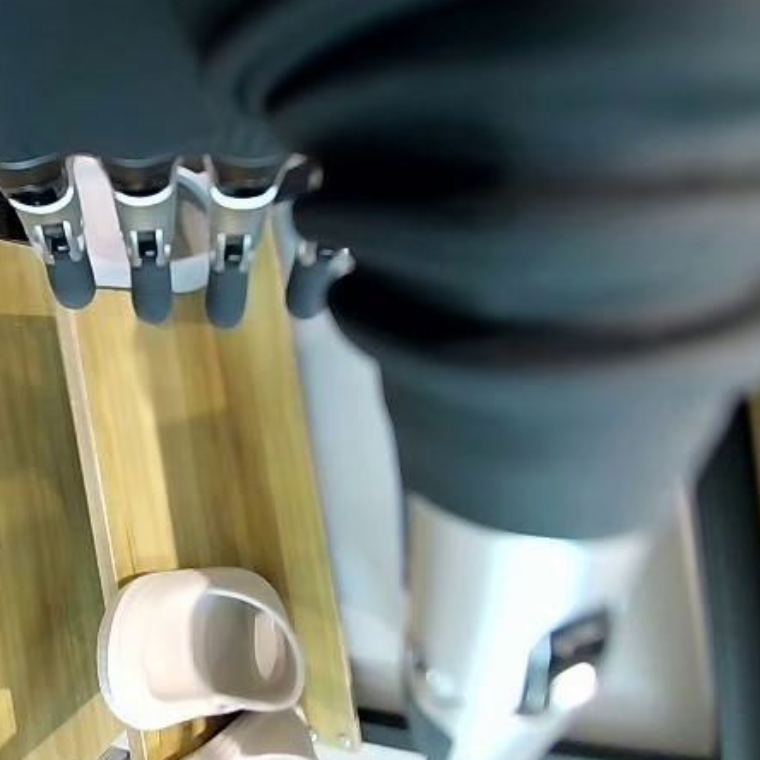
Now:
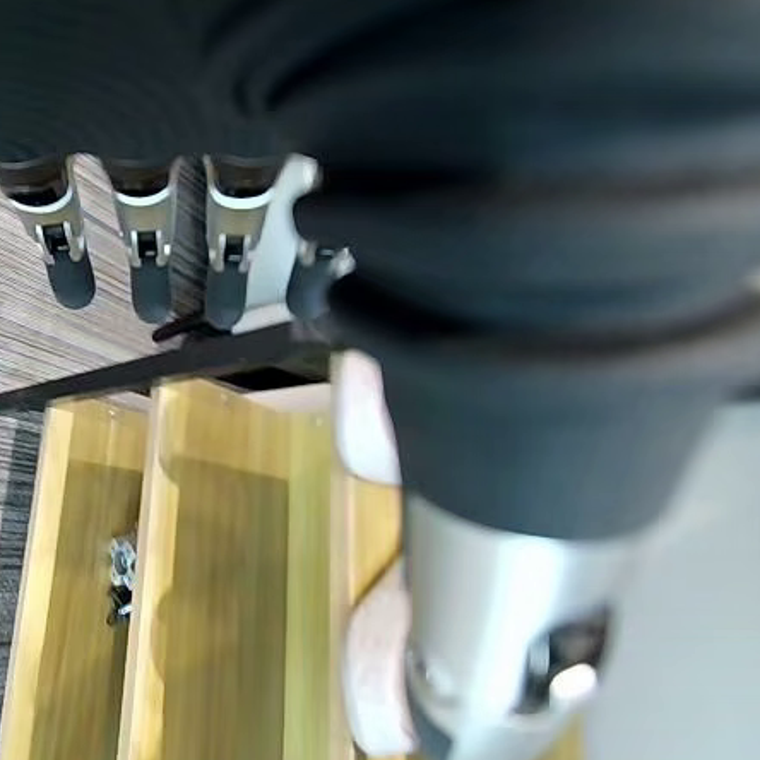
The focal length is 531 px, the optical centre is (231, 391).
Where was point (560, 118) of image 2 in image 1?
on the gripper
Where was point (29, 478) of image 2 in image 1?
out of view
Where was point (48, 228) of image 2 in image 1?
on the gripper
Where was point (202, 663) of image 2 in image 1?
[27, 498]
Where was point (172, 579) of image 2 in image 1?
out of view
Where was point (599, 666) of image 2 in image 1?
on the gripper
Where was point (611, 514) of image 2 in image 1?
on the gripper
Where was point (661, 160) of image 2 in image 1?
on the gripper
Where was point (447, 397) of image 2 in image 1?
on the gripper
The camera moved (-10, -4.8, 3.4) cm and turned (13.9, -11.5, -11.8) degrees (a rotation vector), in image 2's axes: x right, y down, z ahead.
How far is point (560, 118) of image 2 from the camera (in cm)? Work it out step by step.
Same point in image 1: it moves with the camera, so can't triangulate
Depth by eye ≈ 4.4 cm
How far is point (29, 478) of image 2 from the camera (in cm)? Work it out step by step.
Same point in image 1: out of view, so can't triangulate
Depth by eye ≈ 69.0 cm
